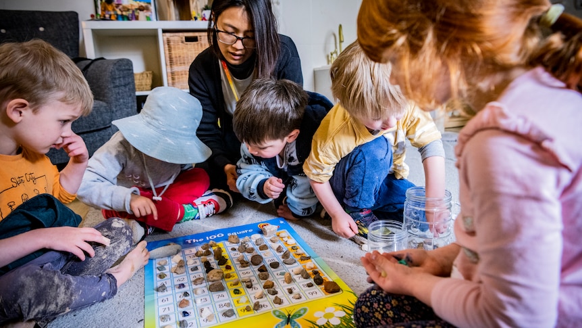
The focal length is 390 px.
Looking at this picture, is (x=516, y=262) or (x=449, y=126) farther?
(x=449, y=126)

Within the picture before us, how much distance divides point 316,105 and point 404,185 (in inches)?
15.4

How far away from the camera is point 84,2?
2.42 meters

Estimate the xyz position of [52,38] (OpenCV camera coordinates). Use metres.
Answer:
(-1.34, -0.70, 2.20)

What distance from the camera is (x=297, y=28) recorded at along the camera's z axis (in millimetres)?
2672

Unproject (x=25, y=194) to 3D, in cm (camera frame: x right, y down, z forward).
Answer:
(-64, 7, 95)

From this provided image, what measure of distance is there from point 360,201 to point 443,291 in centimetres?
68

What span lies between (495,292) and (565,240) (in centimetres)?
10

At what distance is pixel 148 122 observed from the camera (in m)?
1.28

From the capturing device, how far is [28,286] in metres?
0.78

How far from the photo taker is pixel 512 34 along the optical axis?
1.43 ft

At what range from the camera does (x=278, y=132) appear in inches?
46.8

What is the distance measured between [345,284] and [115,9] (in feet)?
6.76

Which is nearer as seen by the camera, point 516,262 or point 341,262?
point 516,262

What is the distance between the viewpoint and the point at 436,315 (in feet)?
1.90

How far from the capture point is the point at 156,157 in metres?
1.22

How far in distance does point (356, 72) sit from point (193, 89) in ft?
2.76

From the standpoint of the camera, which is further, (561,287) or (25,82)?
(25,82)

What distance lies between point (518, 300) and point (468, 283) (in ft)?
0.27

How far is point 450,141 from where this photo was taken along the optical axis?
7.47 feet

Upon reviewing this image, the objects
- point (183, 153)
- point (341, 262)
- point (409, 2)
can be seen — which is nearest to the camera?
point (409, 2)

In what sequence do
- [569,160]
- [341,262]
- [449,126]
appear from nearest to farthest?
[569,160], [341,262], [449,126]

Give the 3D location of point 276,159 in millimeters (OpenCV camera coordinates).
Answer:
(-50, -16, 1354)
